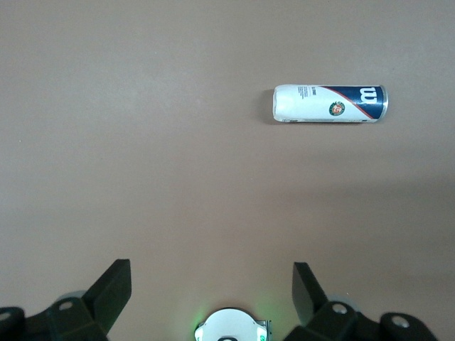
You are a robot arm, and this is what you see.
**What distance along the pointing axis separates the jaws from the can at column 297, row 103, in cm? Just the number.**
38.6

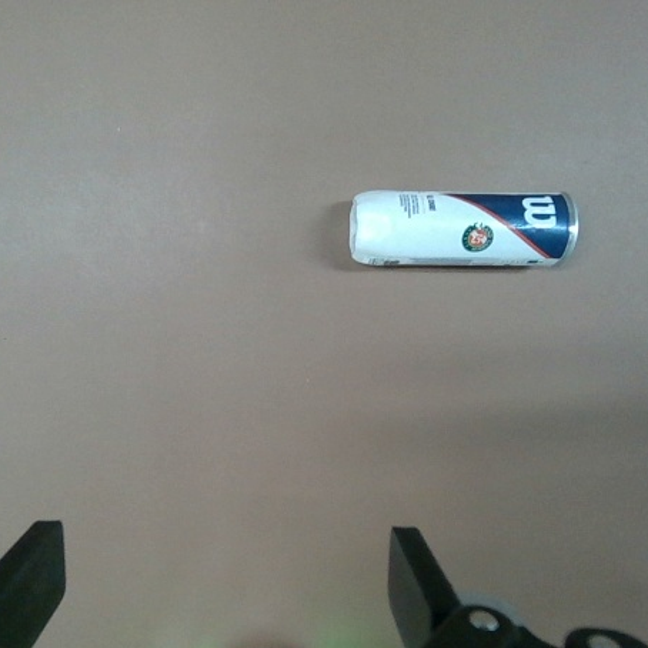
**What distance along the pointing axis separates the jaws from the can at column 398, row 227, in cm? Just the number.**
38.9

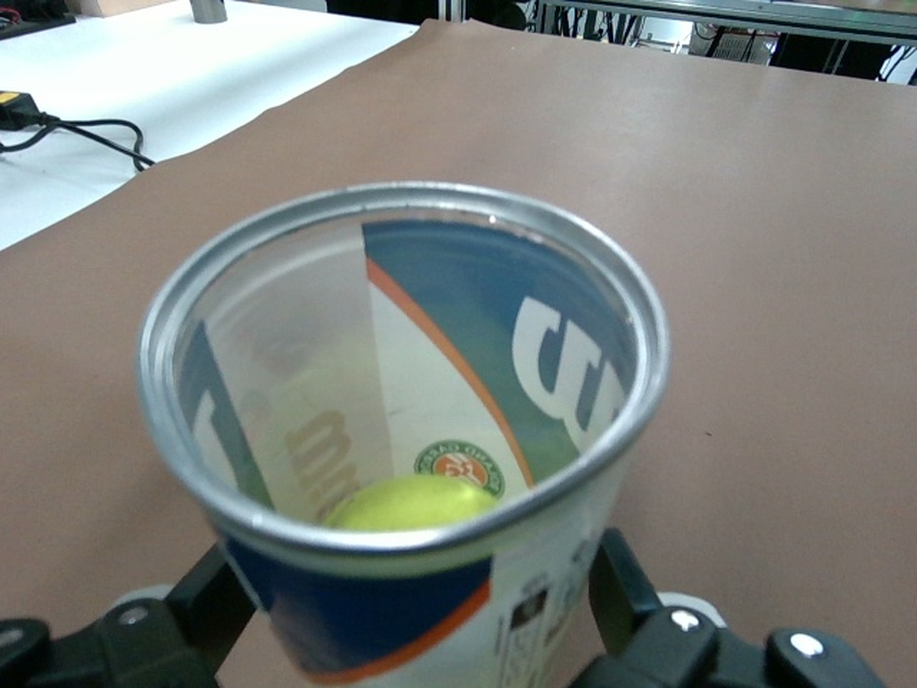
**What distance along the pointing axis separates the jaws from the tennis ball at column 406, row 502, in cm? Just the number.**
2.9

